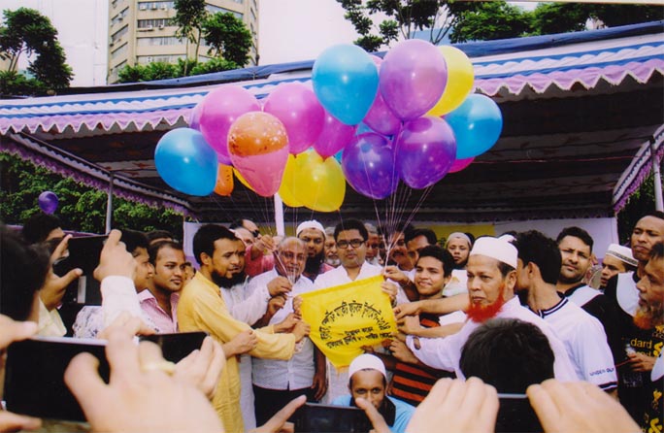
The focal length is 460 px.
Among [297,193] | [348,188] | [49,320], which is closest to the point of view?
[49,320]

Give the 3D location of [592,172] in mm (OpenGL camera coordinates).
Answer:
(3133, 531, -5551)

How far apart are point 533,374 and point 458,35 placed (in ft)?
58.4

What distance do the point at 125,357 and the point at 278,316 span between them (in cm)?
257

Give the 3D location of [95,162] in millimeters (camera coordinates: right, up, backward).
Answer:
(-2813, 641, -5496)

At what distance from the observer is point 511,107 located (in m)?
3.69

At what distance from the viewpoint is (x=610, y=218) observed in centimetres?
663

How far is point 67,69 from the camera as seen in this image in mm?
4441

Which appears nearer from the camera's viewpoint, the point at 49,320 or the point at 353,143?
the point at 49,320

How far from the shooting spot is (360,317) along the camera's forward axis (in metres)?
2.52

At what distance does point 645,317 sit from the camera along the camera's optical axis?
2398 mm

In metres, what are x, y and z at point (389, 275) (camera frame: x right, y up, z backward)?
(0.33, -0.33, -2.61)

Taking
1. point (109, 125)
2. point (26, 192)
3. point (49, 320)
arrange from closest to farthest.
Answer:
point (49, 320), point (109, 125), point (26, 192)

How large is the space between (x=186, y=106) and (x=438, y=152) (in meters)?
2.11

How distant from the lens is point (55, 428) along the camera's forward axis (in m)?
0.60

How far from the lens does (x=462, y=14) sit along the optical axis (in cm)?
1565

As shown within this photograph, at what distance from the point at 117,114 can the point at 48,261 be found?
3.35 meters

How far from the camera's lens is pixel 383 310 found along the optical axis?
250 cm

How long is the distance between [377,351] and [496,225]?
4928 millimetres

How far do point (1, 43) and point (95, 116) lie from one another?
0.79 m

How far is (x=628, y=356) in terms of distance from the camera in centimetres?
240

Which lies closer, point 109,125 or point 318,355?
point 318,355

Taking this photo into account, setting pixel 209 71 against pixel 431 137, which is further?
pixel 209 71
